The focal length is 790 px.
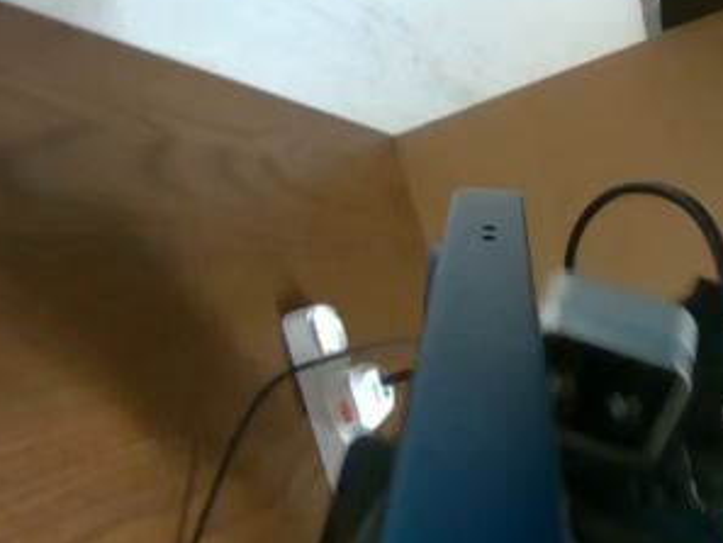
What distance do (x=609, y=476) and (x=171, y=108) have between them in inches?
18.88

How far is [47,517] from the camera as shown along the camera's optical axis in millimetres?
407

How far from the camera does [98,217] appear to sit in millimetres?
505

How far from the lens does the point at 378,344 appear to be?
83.7 cm

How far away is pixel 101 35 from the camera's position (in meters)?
0.561

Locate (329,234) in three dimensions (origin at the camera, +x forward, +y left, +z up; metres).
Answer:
(0.812, 0.029, 0.037)

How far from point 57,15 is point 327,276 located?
0.343 m

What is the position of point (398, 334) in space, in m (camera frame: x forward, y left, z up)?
(0.899, -0.044, -0.071)

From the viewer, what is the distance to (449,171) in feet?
3.458

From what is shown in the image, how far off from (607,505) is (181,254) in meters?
0.406

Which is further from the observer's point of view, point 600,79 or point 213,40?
point 600,79

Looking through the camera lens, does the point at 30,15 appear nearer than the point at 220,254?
Yes

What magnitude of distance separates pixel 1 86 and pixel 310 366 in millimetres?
304

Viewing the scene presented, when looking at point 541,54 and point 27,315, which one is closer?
point 27,315

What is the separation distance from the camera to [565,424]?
223 mm

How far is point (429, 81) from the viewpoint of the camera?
0.868 metres

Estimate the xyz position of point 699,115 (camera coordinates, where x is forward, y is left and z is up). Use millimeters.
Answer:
(899, -406, 187)

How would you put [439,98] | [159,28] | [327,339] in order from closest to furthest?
[159,28] → [327,339] → [439,98]

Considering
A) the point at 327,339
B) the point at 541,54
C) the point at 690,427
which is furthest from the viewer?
the point at 541,54

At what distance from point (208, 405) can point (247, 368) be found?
0.060 m

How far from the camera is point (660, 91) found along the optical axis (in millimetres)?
920

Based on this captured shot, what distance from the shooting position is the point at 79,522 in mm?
423

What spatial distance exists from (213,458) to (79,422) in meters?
0.113
